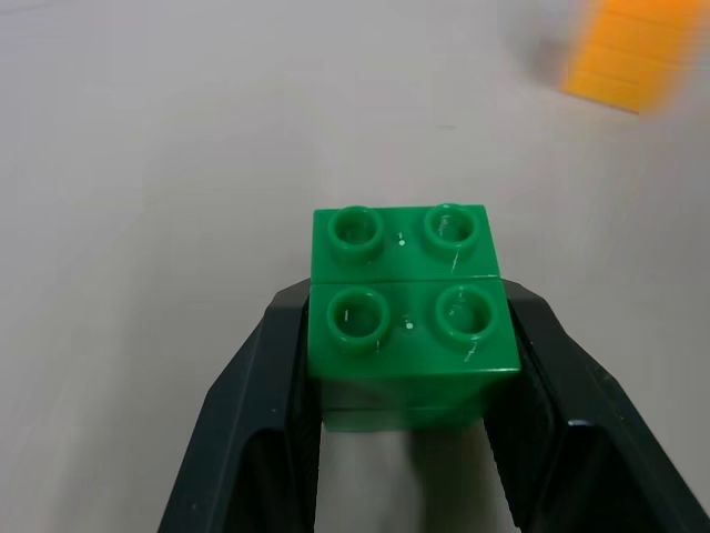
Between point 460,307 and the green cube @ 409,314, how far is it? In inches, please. 0.3
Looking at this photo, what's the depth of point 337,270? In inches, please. 3.0
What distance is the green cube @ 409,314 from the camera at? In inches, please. 2.8
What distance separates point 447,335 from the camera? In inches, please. 2.6
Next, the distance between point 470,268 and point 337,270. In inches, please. 0.9
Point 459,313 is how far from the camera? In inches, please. 2.8
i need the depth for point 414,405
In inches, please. 3.1
